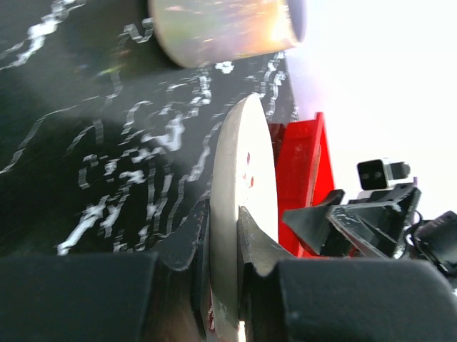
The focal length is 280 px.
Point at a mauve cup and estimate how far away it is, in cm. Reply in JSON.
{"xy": [198, 32], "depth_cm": 22.5}
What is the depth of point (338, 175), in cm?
79.7
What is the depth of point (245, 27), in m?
0.210
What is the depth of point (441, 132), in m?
0.594
